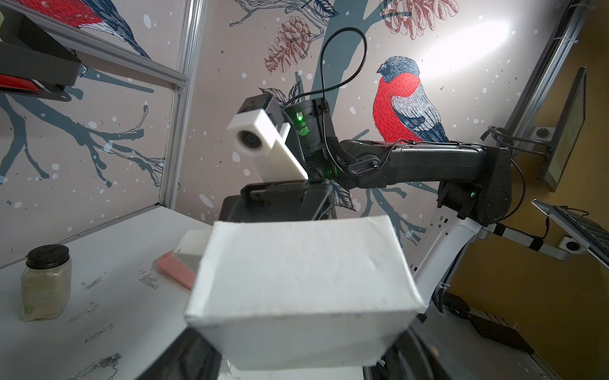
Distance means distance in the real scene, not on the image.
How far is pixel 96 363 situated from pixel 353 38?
849 millimetres

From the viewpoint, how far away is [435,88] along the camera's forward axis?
2.054 ft

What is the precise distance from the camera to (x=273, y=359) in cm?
8.5

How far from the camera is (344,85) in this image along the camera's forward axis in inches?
25.73

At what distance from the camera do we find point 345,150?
0.307 metres

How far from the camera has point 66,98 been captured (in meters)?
0.328

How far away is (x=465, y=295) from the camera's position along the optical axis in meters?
0.775

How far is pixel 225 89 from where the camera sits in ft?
2.334

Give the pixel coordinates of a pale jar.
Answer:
[46,282]

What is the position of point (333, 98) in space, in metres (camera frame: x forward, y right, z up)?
(0.666, 0.094, 0.257)

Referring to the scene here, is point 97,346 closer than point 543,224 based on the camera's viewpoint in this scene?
Yes

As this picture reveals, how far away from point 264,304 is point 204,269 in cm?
2.4

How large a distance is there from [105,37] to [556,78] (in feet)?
3.744

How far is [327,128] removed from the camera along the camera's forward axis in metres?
0.280

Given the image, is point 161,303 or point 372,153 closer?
point 372,153

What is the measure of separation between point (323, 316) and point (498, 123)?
2.724 feet

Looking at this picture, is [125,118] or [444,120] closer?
[125,118]

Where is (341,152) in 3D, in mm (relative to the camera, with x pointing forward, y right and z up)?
(282, 51, 41)
